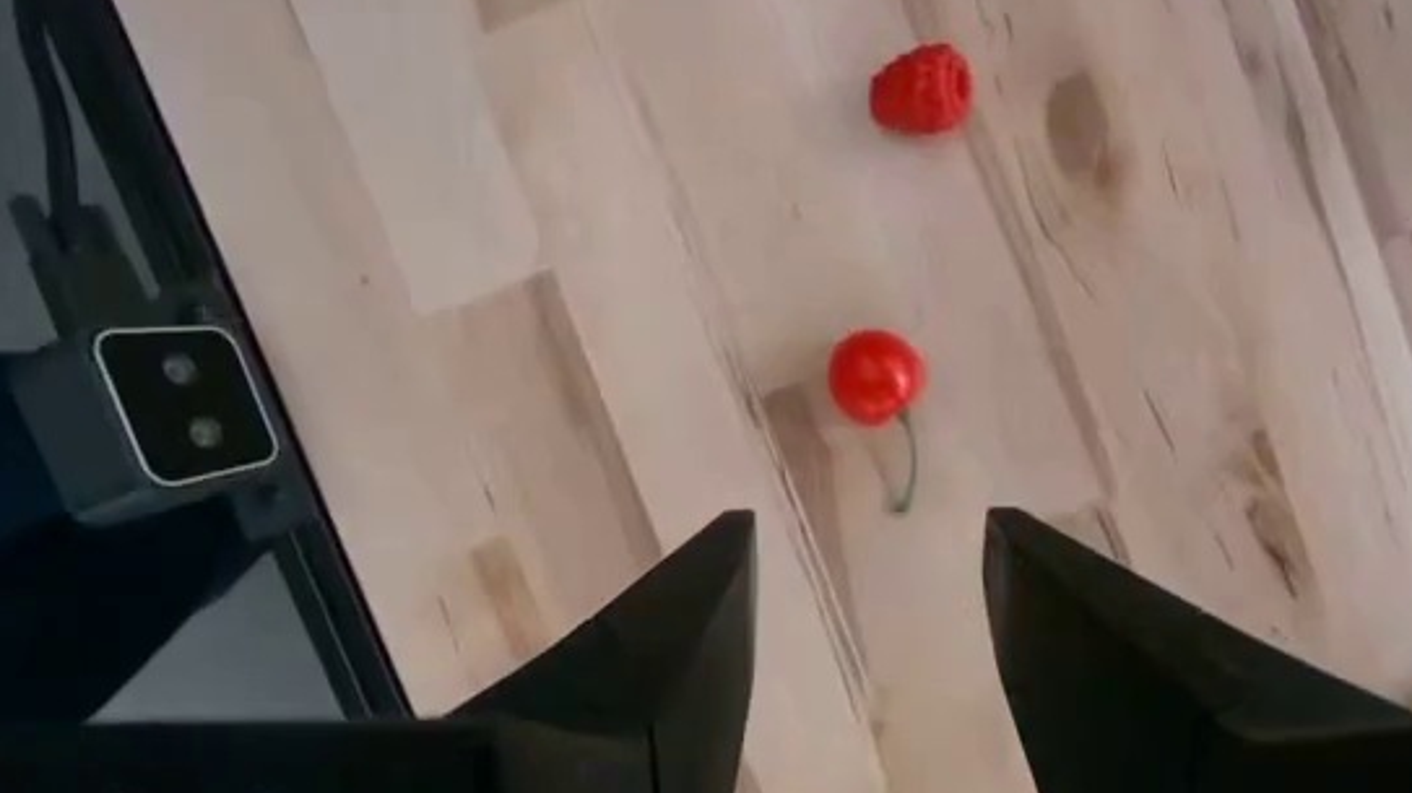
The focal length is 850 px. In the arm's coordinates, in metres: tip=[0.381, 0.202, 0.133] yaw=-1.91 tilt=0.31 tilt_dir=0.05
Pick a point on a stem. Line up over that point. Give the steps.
Stem: at (908, 464)
Going straight down, the gripper lands at: (897, 431)
Offset right in the picture: about 0.002 m
Offset up in the picture: about -0.010 m
Picture right, in the arm's axes = (cos(yaw), sin(yaw)) = (cos(-1.91), sin(-1.91)) = (-0.333, -0.943)
Picture up, in the arm's axes = (-sin(yaw), cos(yaw)) = (0.943, -0.333)
Move = offset right * picture right + offset up * picture up = 0.002 * (-0.333, -0.943) + (-0.010) * (0.943, -0.333) = (-0.010, 0.001) m
New position = tip + move = (0.381, 0.202) + (-0.010, 0.001) = (0.371, 0.203) m
Length of the move = sqrt((-0.010)^2 + 0.001^2) = 0.010 m
Lined up already (within 0.02 m)? 0.010 < 0.02, so yes
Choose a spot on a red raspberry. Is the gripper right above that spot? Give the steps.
Red raspberry: at (921, 87)
Going straight down, the gripper lands at: (897, 431)
Offset right in the picture: about 0.005 m
Offset up in the picture: about 0.091 m
Picture right, in the arm's axes = (cos(yaw), sin(yaw)) = (cos(-1.91), sin(-1.91)) = (-0.333, -0.943)
Picture up, in the arm's axes = (-sin(yaw), cos(yaw)) = (0.943, -0.333)
Move = offset right * picture right + offset up * picture up = 0.005 * (-0.333, -0.943) + 0.091 * (0.943, -0.333) = (0.084, -0.035) m
New position = tip + move = (0.381, 0.202) + (0.084, -0.035) = (0.465, 0.167) m
Length of the move = sqrt(0.084^2 + (-0.035)^2) = 0.091 m
Lined up (within 0.02 m)? 0.091 >= 0.02, so no
